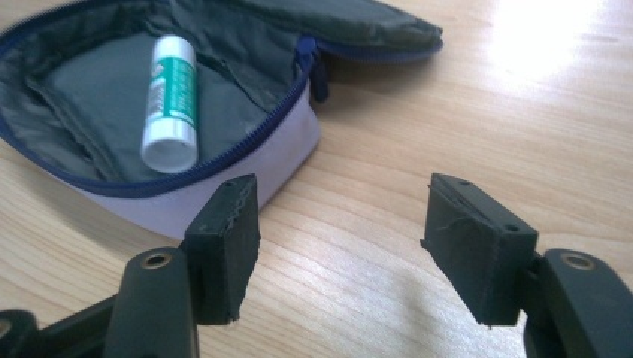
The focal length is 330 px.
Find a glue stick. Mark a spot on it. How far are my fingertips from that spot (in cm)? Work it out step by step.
Where the fingertips would meet: pixel (341, 197), depth ≈ 11.2 cm
Glue stick: pixel (170, 142), depth ≈ 15.3 cm
Ahead = object depth - fingertip depth = 15.3 - 11.2 = 4.1 cm
Right of the fingertips ≈ -7.7 cm
Down from the fingertips ≈ -2.4 cm
Total distance = √(ahead² + right² + down²) = √(4.1² + (-7.7)² + (-2.4)²) = 9.0 cm
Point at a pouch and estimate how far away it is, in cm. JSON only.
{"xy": [75, 51], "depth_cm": 24.4}
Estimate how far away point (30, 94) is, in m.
0.21
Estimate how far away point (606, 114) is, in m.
0.17
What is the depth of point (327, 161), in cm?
17.0
